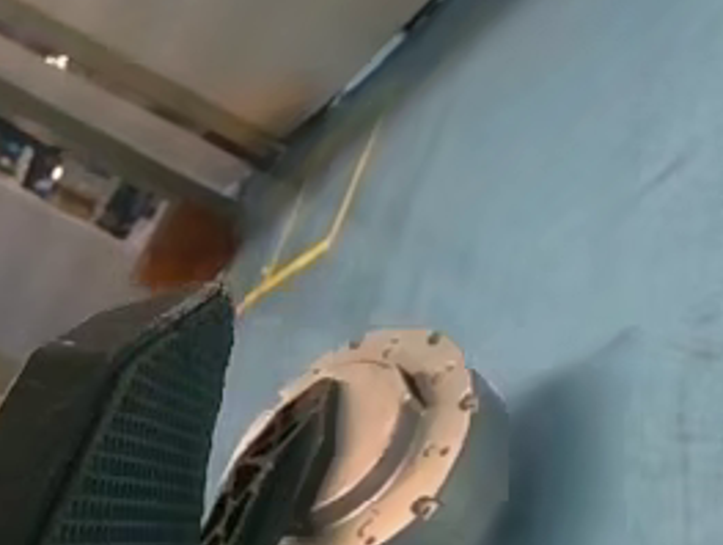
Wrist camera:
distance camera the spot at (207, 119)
Roughly 98.9 cm
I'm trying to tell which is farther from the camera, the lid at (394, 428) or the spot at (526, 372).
The spot at (526, 372)
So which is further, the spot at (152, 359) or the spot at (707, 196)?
The spot at (707, 196)
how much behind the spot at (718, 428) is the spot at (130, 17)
Roughly 64.2 cm
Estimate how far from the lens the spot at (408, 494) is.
Roughly 30.0 cm
